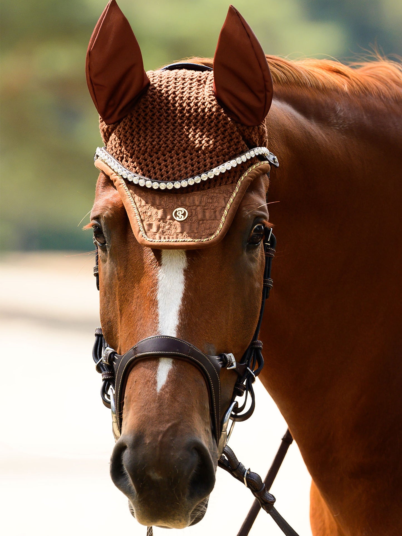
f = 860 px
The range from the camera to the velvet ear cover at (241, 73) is 1142 millimetres.
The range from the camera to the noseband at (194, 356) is 1050 millimetres.
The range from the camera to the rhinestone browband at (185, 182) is 1101 millimetres.
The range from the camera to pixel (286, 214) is 1263 millimetres.
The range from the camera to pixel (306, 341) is 1330 millimetres.
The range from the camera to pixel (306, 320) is 1319 millimetres.
